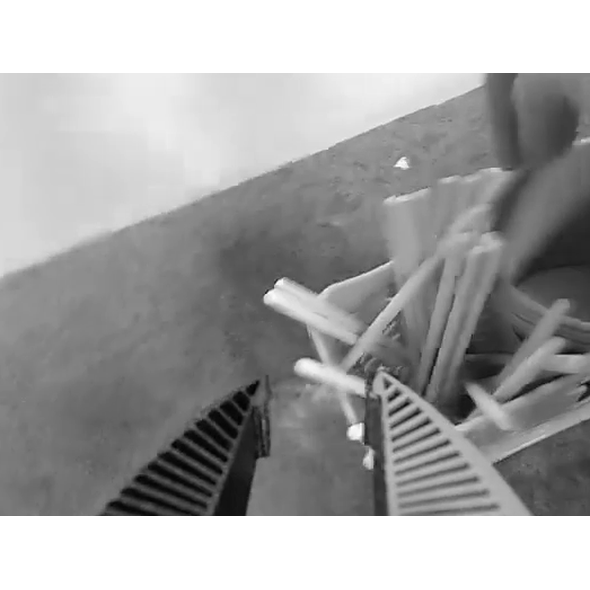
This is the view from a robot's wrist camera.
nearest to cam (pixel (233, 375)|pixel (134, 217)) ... pixel (233, 375)
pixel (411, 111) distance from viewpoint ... 43.3cm
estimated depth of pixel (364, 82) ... 40.8cm
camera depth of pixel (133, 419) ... 38.8cm
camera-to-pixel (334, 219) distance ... 40.8cm
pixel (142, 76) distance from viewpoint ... 35.0cm
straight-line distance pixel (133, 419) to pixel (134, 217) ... 18.3cm
